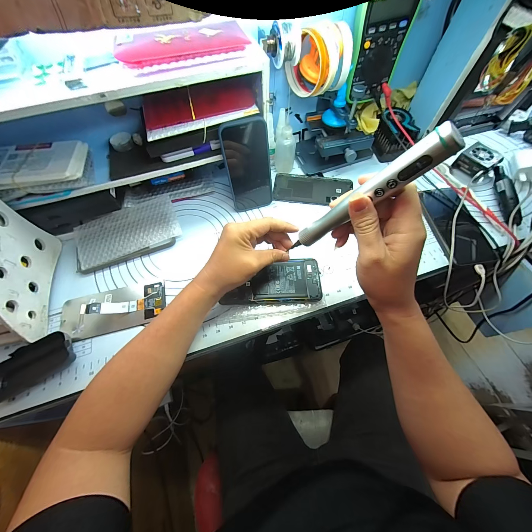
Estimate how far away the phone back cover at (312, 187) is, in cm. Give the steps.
Edges: (274, 181), (353, 188)
Real size ~ 15.8 cm
Apparent size = sqrt((353 - 274)**2 + (188 - 181)**2) = 79 px
Focal length ~ 230 px
Depth = focal length * real size / apparent size = 230 * 15.8 / 79 = 46.0 cm
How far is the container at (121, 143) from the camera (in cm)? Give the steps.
Edges: (109, 142), (133, 142)
Real size ~ 4.1 cm
Apparent size = 133 - 109 = 24 px
Depth = focal length * real size / apparent size = 230 * 4.1 / 24 = 39.3 cm
